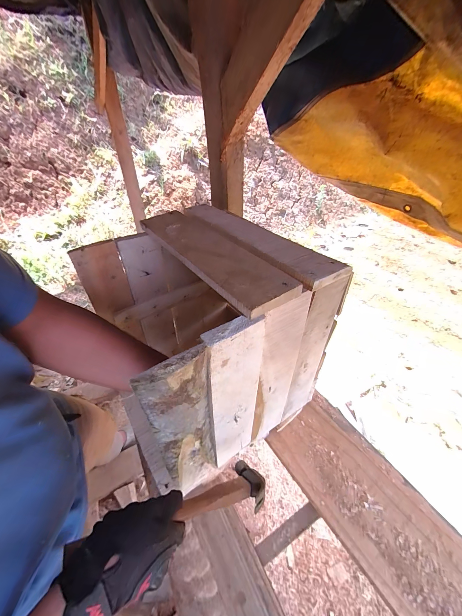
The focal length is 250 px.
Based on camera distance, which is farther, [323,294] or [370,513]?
[370,513]

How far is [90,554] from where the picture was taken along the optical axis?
258 millimetres

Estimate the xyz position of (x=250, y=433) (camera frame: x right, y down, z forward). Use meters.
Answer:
(0.043, 0.270, 0.536)

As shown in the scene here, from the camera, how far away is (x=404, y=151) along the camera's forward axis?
2.069 feet

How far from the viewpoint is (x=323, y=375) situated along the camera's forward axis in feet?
7.432

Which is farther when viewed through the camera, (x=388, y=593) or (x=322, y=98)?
(x=322, y=98)

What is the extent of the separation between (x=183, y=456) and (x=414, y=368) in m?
2.318

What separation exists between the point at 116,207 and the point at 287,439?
8.750 feet

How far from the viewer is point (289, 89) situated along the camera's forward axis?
0.846m

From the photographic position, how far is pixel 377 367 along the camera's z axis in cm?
213.4

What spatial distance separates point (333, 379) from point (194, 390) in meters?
2.205

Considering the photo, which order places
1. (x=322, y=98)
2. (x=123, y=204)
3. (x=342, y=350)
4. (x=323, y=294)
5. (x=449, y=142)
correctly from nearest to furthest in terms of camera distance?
(x=323, y=294)
(x=449, y=142)
(x=322, y=98)
(x=342, y=350)
(x=123, y=204)

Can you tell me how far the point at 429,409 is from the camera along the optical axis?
1.873m

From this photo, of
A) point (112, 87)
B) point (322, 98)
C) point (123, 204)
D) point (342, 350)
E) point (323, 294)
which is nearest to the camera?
point (323, 294)

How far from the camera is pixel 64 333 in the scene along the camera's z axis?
0.351 metres

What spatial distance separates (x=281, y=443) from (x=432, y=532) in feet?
1.022

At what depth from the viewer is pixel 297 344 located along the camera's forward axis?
0.435 m

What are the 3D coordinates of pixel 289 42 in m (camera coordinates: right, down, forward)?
(0.109, -0.497, 0.464)

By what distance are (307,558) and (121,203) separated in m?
2.965

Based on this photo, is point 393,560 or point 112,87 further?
point 112,87

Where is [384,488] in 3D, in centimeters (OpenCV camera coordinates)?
(32.5, 38.2, 52.7)

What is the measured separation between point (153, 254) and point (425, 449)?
7.593 feet

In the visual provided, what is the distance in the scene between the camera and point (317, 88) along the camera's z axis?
2.638ft
